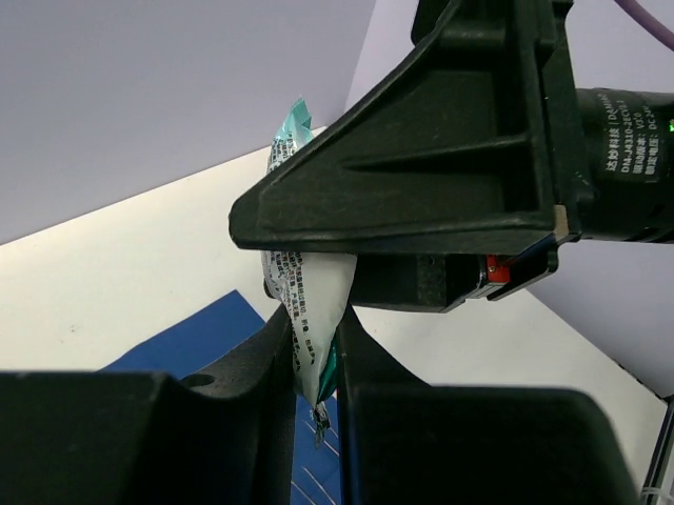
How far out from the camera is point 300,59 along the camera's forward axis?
2.019 ft

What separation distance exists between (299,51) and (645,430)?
704 mm

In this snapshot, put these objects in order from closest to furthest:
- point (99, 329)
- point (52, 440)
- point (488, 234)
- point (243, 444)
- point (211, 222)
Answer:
point (52, 440) < point (243, 444) < point (488, 234) < point (99, 329) < point (211, 222)

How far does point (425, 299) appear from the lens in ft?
0.584

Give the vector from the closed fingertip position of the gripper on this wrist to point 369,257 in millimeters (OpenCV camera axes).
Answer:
(21, -17, 31)

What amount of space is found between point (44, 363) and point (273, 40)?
18.57 inches

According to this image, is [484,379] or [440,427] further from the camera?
[484,379]

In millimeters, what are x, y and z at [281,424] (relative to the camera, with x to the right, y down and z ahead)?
(-11, 33, 81)

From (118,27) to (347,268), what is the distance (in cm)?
42.5

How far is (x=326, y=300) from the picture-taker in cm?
11.8

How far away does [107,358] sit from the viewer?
1.384 ft

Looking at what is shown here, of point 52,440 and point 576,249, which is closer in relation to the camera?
point 52,440

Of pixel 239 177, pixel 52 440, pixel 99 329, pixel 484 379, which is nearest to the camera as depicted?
pixel 52 440

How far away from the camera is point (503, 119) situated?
0.114 meters

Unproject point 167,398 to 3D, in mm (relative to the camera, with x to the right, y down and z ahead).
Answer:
(-15, 12, 35)

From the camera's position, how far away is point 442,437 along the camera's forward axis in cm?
3.1

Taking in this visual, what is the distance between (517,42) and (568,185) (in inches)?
1.62

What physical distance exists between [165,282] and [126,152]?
171 millimetres

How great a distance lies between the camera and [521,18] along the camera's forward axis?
11.0 cm

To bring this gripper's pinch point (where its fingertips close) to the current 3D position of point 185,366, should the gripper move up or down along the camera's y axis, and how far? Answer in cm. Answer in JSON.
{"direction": "down", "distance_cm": 10.1}

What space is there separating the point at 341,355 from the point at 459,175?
0.192 ft

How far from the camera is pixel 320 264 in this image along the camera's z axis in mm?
121

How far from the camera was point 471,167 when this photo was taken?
0.362 ft

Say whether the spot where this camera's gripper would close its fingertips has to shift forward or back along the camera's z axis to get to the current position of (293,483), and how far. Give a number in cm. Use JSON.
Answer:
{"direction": "forward", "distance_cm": 24.1}

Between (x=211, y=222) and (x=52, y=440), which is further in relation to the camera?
(x=211, y=222)

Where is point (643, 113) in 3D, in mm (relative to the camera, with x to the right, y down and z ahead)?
(103, -47, 136)

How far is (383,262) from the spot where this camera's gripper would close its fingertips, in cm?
4.4
